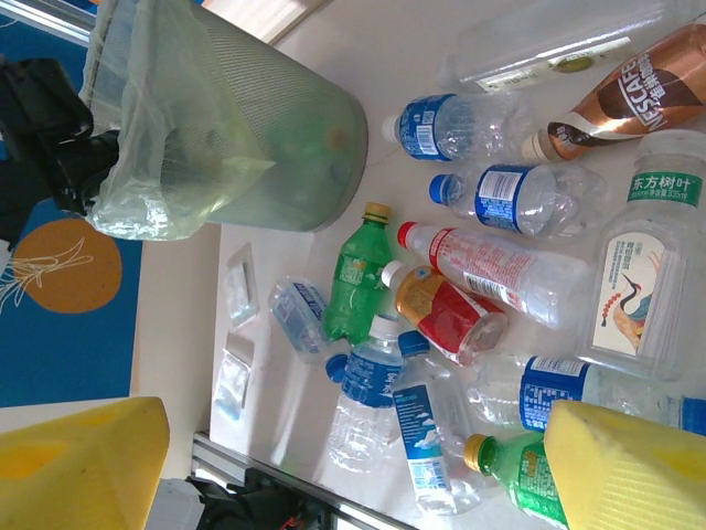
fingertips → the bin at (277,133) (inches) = 16
